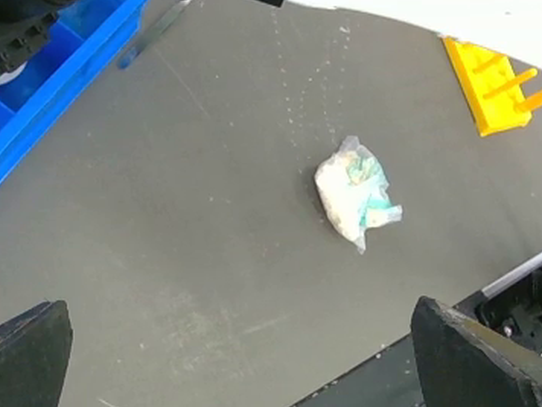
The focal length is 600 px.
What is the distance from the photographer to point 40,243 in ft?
1.485

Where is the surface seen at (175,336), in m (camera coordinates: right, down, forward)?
(-0.078, 0.108, 0.477)

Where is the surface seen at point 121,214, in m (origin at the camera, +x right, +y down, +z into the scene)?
(-0.125, 0.009, 0.488)

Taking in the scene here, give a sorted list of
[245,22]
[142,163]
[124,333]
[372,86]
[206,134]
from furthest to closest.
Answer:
[372,86]
[245,22]
[206,134]
[142,163]
[124,333]

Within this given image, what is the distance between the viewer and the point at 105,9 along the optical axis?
49.8cm

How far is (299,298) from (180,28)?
0.904 feet

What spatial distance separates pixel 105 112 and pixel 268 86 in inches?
6.54

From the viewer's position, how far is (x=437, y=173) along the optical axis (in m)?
0.655

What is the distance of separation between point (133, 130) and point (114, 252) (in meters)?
0.110

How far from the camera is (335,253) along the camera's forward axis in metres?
0.568

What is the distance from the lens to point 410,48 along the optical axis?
0.692m

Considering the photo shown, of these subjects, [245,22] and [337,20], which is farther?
[337,20]

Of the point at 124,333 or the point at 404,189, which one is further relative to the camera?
the point at 404,189

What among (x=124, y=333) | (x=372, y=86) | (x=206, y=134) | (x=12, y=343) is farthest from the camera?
(x=372, y=86)

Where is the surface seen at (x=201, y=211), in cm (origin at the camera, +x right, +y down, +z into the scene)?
(-6.1, 0.7, 52.0)

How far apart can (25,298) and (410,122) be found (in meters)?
0.433

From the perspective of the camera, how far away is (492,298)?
2.076 ft

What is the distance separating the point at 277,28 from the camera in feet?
2.028

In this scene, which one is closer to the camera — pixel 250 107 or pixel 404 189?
pixel 250 107

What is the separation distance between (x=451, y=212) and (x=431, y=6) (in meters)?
0.392

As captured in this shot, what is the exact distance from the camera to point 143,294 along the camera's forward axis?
0.476 metres

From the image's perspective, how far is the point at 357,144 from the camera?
1.950 ft

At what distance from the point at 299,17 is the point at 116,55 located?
0.207 meters
